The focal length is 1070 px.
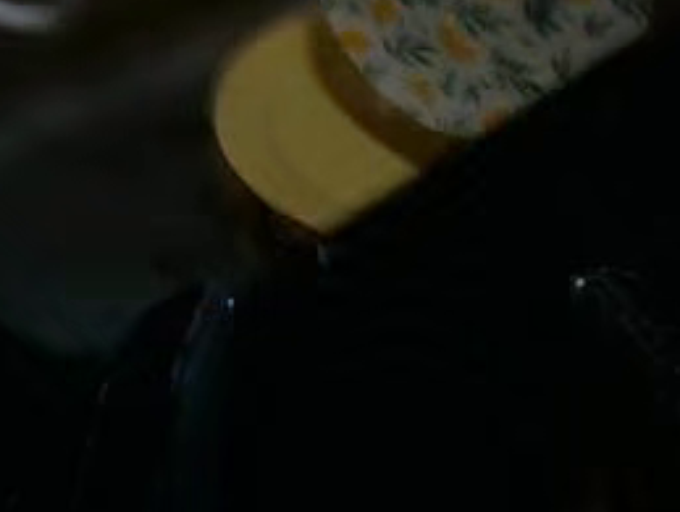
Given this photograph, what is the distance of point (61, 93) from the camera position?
1.901ft

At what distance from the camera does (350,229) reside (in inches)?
8.08

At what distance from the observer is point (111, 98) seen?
59.6 centimetres

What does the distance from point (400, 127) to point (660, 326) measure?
506 mm

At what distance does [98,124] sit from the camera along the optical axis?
23.19 inches

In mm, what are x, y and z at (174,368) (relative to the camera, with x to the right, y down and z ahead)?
(-14, 9, 89)

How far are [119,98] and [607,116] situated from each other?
0.410m

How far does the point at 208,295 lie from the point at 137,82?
1.724 ft

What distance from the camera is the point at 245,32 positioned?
2.128ft

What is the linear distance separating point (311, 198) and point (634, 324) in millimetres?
454

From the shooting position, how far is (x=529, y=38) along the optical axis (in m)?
0.497

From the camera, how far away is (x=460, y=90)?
52.7cm

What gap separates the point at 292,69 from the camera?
0.626 meters

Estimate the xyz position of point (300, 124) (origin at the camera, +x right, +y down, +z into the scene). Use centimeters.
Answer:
(-2.1, -7.6, 59.3)

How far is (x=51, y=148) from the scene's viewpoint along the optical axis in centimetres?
57.3

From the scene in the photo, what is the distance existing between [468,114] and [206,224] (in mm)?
145

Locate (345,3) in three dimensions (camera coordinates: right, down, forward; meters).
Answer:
(0.004, -0.132, 0.540)

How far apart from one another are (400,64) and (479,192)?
1.098 feet
